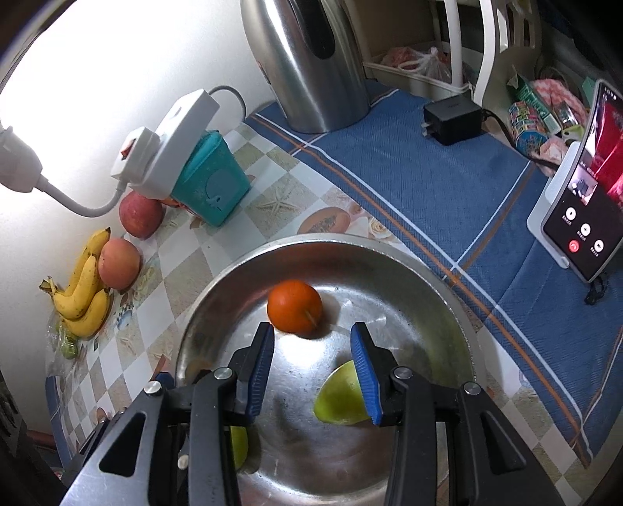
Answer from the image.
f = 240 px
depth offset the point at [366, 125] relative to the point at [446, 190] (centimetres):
6.8
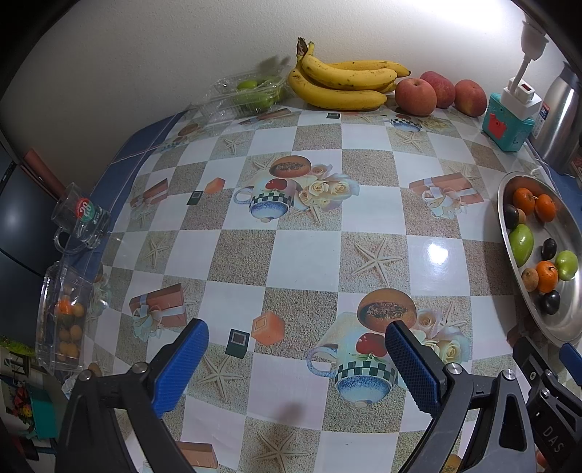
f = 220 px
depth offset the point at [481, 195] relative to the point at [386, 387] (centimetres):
5.2
